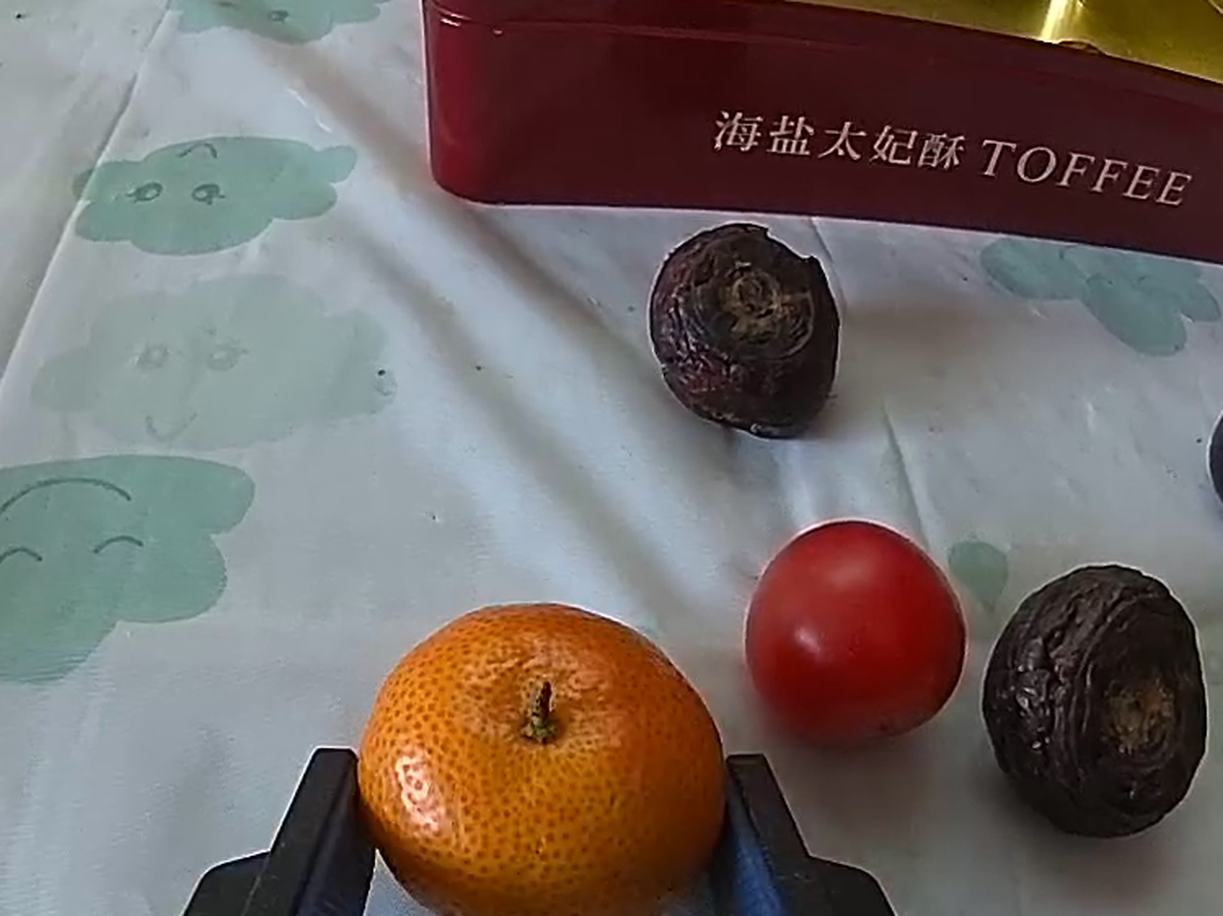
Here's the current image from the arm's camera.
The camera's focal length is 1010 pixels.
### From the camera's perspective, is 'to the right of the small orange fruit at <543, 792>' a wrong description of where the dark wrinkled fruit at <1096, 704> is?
no

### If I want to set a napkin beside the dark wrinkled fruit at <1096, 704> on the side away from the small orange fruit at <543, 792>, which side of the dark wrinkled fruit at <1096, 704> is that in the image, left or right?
right

